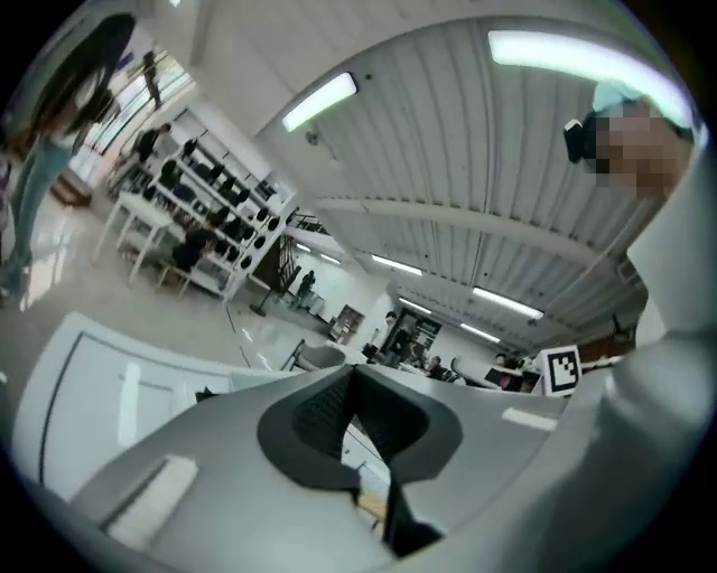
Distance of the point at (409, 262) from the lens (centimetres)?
411.3 centimetres.
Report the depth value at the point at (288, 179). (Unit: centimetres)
313.1 centimetres.
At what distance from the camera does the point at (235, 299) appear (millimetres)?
3346 millimetres.
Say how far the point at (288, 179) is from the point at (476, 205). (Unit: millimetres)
3489 millimetres.
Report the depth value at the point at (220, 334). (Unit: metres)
1.807 metres.
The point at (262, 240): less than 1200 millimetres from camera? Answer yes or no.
No.
